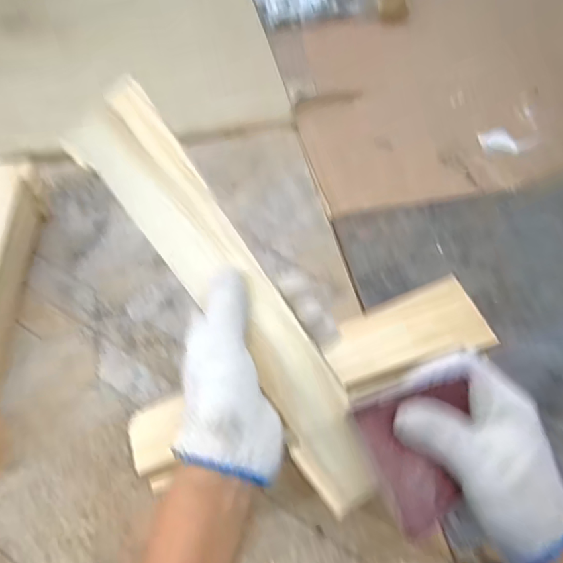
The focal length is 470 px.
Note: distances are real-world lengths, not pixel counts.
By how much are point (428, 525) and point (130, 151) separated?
0.330m

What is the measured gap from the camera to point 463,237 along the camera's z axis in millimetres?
606

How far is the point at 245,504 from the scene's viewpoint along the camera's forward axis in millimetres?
293

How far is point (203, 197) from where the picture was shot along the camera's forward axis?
1.127ft

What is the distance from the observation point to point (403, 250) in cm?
59.4

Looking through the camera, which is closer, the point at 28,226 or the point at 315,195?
the point at 28,226

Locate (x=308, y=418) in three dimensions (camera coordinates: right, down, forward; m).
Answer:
(0.018, 0.092, 0.315)

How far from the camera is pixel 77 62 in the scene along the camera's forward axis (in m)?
0.816

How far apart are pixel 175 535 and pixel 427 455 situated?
0.155 metres

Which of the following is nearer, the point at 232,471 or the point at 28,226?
the point at 232,471

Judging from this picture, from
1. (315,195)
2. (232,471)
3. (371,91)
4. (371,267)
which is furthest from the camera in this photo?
(371,91)

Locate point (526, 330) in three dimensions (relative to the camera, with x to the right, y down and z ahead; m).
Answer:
(0.273, 0.054, 0.528)

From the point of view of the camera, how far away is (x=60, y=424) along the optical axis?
46.8cm

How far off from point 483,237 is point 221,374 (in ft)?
1.450

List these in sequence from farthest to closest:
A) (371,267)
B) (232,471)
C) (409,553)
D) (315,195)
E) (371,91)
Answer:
(371,91), (315,195), (371,267), (409,553), (232,471)

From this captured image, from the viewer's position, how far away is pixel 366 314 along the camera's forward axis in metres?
0.539

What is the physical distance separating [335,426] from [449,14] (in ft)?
3.331

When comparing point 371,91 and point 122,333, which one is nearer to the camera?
point 122,333

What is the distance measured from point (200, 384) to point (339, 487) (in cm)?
11.2

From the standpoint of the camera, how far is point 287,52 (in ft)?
2.771

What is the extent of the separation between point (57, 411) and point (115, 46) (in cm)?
66.5

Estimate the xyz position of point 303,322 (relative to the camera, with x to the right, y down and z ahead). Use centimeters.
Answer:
(1.5, 2.9, 32.5)

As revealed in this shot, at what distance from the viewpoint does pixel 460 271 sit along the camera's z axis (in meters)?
0.577
